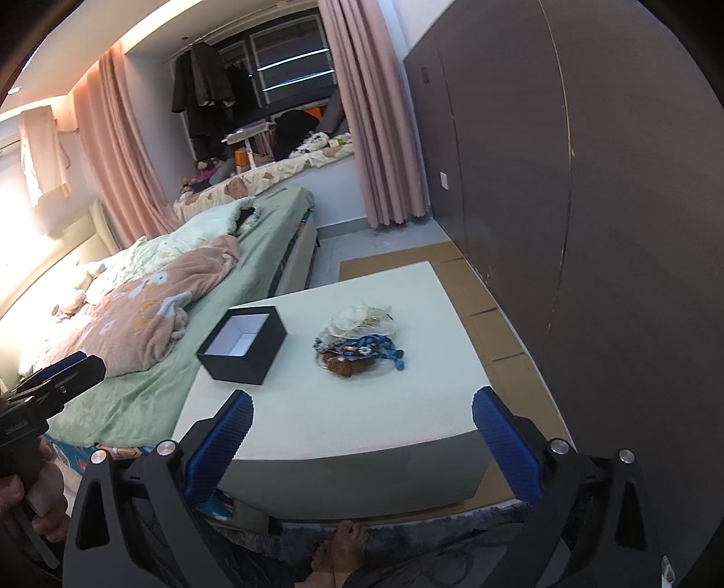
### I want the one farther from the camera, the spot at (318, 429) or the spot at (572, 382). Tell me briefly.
The spot at (572, 382) is more distant.

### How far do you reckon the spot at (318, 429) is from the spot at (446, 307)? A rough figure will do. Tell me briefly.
Close to 26 cm.

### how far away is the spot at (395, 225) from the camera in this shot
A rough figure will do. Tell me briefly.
The depth is 197 cm.

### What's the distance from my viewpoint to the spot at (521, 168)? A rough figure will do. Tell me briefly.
Roughly 62 cm.

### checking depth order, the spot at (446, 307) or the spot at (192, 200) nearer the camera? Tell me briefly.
The spot at (446, 307) is closest.

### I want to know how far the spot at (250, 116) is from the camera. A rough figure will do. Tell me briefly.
It's about 218 cm away.

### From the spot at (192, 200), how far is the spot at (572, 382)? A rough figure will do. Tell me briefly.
The distance is about 254 cm.

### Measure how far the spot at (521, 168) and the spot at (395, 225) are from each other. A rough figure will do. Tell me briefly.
approx 138 cm

